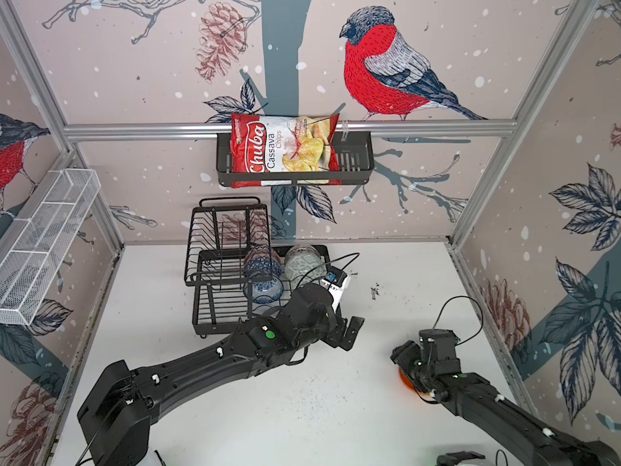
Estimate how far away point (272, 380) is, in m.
0.913
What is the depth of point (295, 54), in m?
0.858
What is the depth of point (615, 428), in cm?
70.4
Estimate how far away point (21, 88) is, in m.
0.854
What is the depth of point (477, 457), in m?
0.658
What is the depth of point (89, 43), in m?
0.832
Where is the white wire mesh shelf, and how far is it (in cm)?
(19, 283), 73.0 cm
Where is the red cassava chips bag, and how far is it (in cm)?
(260, 143), 90.8 cm
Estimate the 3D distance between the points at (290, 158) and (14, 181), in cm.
64.6
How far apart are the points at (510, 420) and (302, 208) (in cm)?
85.2
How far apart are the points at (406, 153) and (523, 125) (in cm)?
29.1
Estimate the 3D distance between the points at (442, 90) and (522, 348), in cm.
72.2
